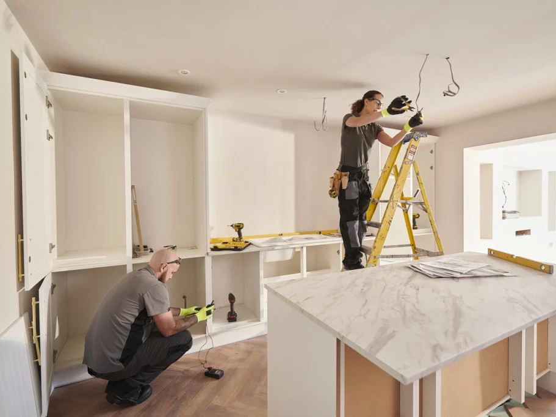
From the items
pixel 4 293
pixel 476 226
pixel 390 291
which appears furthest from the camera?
pixel 476 226

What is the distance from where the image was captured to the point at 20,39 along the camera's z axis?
1.58 m

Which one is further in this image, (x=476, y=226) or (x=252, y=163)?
(x=476, y=226)

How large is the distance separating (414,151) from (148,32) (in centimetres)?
195

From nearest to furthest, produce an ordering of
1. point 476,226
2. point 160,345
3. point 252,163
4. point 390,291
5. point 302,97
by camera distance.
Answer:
point 390,291 < point 160,345 < point 302,97 < point 252,163 < point 476,226

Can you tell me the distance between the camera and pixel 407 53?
1850 mm

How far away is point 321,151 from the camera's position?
3.70m

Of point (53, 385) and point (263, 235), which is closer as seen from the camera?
point (53, 385)

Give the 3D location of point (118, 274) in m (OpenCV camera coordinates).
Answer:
(-1.52, 0.63, 2.65)

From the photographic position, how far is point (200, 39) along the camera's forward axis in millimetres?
1716

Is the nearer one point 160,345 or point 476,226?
point 160,345

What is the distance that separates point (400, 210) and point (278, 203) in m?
1.72

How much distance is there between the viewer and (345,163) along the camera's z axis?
6.77ft

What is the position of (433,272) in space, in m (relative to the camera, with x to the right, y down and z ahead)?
(0.78, 0.32, 1.37)

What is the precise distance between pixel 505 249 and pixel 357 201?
4.54m

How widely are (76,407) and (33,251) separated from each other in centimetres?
110

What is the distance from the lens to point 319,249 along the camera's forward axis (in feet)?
11.6

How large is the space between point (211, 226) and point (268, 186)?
833mm

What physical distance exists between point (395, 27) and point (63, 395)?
3220 mm

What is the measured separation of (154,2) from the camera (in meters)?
1.39

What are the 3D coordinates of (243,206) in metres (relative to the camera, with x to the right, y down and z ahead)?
(-0.40, -0.02, 3.22)

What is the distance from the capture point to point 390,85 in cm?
236

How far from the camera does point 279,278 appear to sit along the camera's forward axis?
9.92ft
